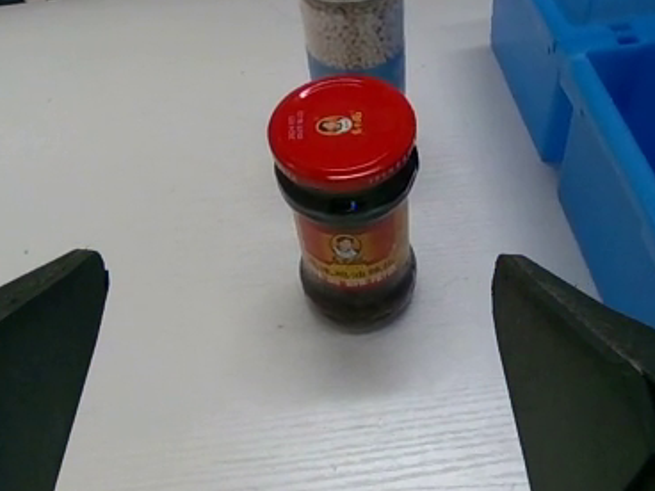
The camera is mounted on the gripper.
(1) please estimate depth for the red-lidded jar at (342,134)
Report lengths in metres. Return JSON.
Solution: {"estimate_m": 0.306}
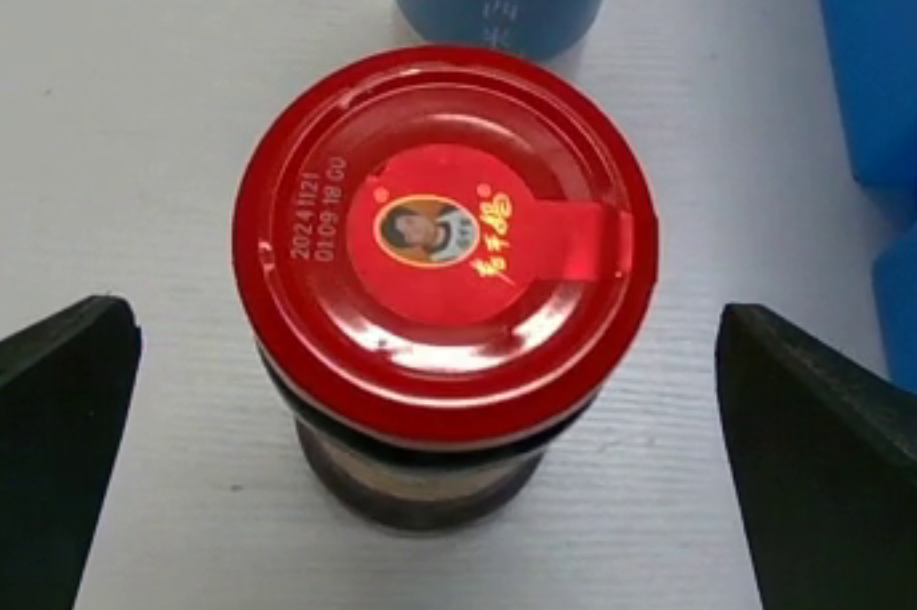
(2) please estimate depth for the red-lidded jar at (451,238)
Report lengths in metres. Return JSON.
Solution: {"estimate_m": 0.160}
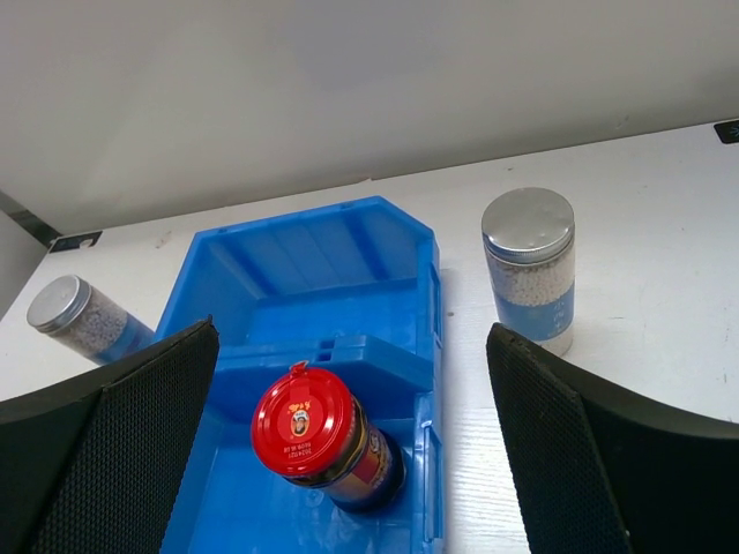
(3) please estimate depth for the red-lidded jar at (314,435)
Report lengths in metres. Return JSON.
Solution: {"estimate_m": 0.258}
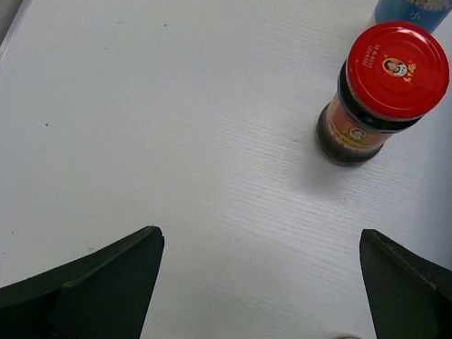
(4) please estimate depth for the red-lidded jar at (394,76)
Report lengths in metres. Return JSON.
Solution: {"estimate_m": 0.223}
